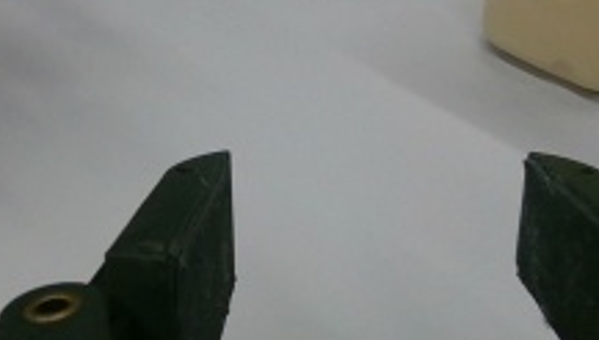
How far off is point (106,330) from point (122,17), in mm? About 306mm.
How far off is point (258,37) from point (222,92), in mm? About 49mm.
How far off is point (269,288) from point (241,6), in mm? About 191mm.
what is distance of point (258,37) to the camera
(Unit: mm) Its depth is about 320mm.
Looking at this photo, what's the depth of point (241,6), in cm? It's about 34.4cm away.
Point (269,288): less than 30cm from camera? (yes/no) Yes.
